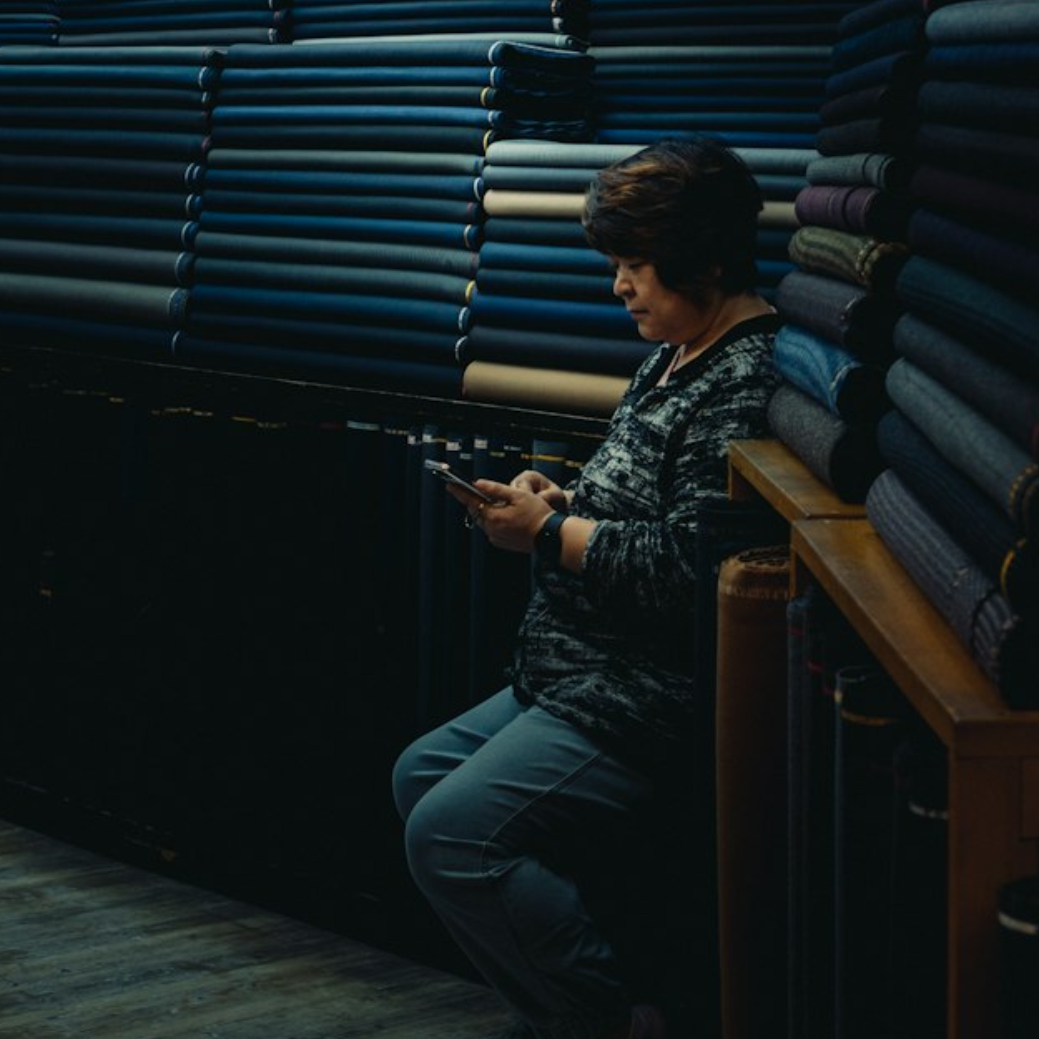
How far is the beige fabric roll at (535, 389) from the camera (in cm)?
367.8
